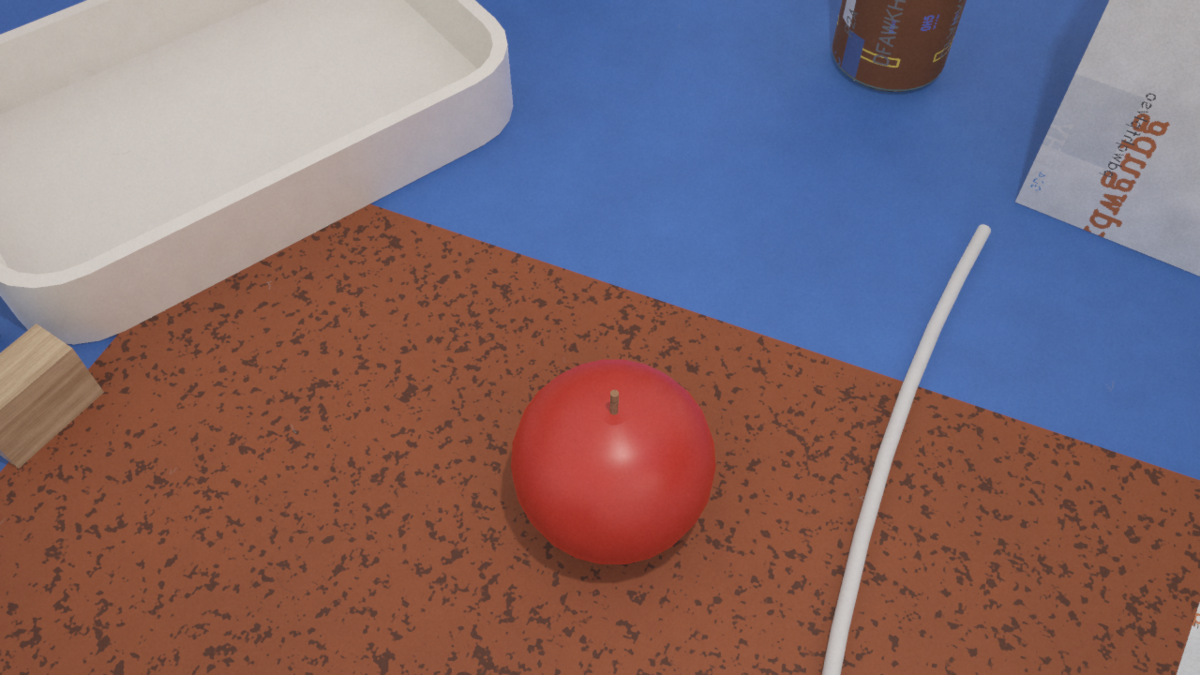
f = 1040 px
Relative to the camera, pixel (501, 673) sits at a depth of 32.8 cm.
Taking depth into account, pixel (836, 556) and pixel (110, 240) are 31.3 cm apart.
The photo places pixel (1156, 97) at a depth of 37.8 cm.
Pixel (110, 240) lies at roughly 42.9 cm from the camera.
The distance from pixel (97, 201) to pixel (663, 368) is 25.1 cm.
